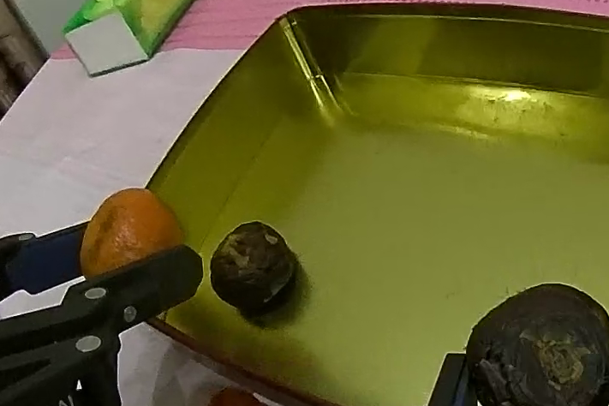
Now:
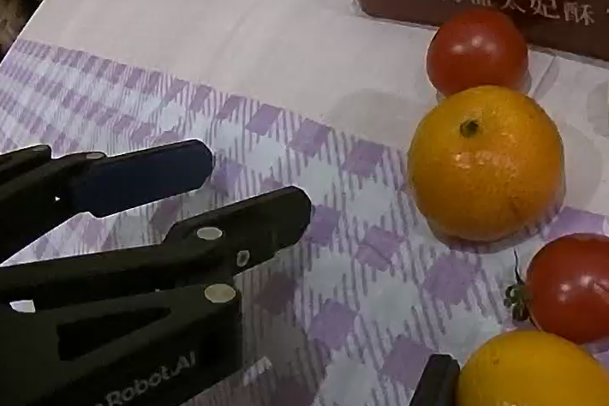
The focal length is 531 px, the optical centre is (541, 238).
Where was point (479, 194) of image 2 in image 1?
out of view
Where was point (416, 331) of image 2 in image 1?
out of view
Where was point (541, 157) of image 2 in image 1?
out of view
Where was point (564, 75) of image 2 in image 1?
out of view
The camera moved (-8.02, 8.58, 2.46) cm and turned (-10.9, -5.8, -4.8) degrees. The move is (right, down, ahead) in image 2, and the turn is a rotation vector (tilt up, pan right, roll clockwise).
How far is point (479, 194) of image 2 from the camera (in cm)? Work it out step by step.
Same point in image 1: out of view, so can't triangulate
Estimated depth ≈ 12.9 cm
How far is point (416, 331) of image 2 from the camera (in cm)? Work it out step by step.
Same point in image 1: out of view, so can't triangulate
Estimated depth ≈ 14.3 cm
